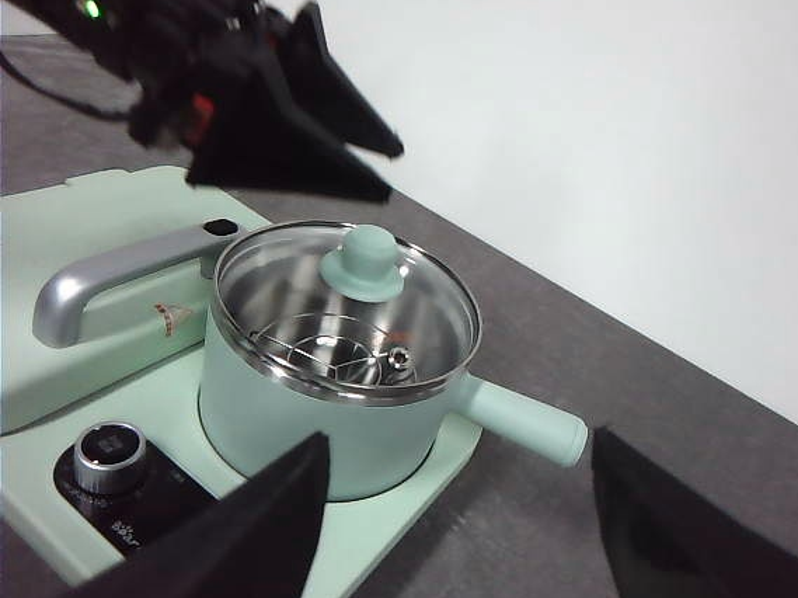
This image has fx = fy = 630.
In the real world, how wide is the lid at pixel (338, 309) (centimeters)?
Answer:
15.4cm.
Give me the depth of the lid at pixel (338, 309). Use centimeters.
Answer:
43.0cm.
